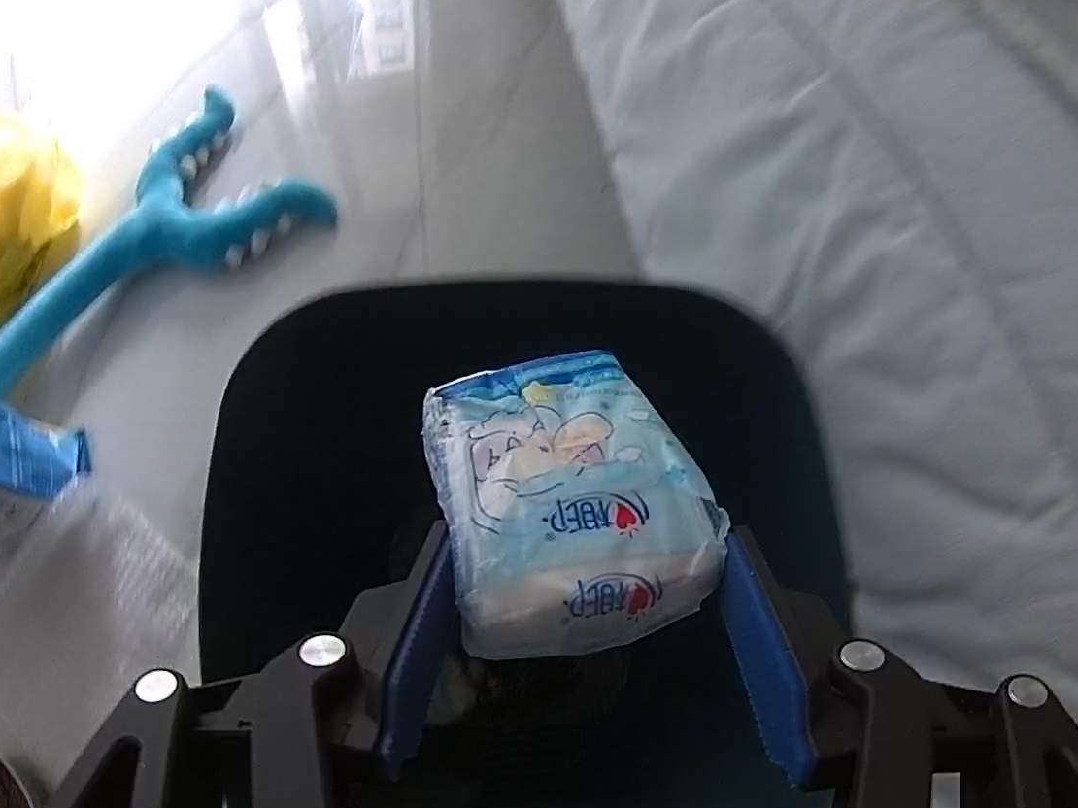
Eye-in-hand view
For a 100 millimetres opening, is the blue-white plastic tissue packet at <586, 529> narrow enough? Return a boolean. Answer: True
Tell me the distance from the viewpoint to the blue-white plastic tissue packet at <586, 529>. Report lengths in mm. Number only. Answer: 112
